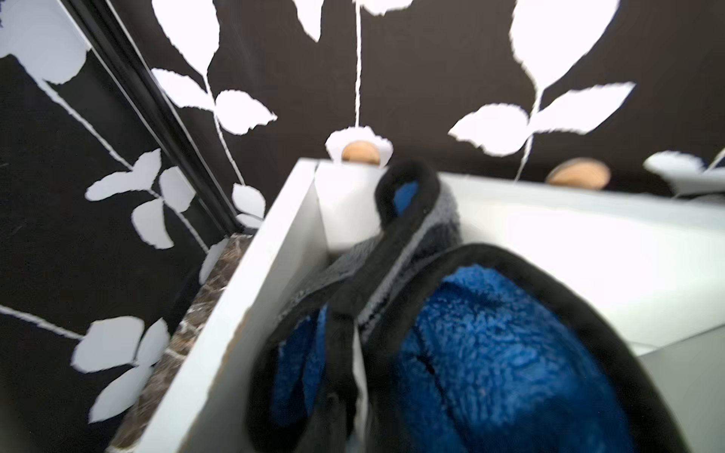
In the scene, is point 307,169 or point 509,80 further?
point 509,80

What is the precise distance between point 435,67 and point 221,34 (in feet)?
0.799

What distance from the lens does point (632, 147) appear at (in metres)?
0.291

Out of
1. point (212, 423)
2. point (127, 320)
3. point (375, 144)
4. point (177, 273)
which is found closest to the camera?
point (212, 423)

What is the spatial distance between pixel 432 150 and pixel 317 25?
193 millimetres

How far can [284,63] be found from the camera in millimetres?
300

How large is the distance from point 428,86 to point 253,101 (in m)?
0.229

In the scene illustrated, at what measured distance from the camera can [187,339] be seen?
0.425 m

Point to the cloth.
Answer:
(491,353)

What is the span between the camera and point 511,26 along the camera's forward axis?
0.234 m

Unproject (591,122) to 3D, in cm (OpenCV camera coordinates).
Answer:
(26.1, -10.1, 28.2)

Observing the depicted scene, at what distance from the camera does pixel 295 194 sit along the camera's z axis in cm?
10.6

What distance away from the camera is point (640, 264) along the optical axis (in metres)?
0.101

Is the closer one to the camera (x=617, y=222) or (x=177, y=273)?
(x=617, y=222)

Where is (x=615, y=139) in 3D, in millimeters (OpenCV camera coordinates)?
(296, -86, 289)

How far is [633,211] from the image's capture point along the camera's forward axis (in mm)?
92

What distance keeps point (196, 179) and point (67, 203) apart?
0.173 m

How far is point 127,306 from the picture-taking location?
0.385 metres
